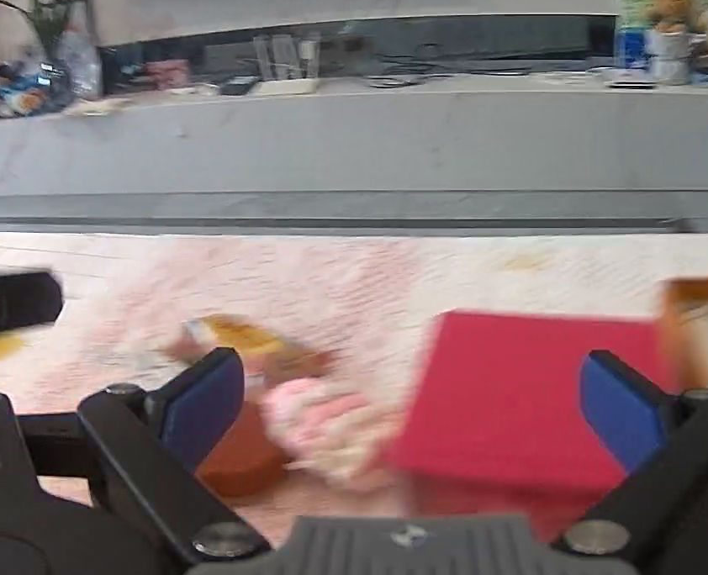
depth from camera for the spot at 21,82 ~2.11 meters.
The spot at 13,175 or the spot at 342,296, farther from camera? The spot at 13,175.
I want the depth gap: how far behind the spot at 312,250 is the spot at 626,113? ~0.92 meters.
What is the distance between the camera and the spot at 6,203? ~2.16 meters.
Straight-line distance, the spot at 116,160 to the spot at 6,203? ~0.56 meters.
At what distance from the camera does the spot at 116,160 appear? ~2.03 meters.
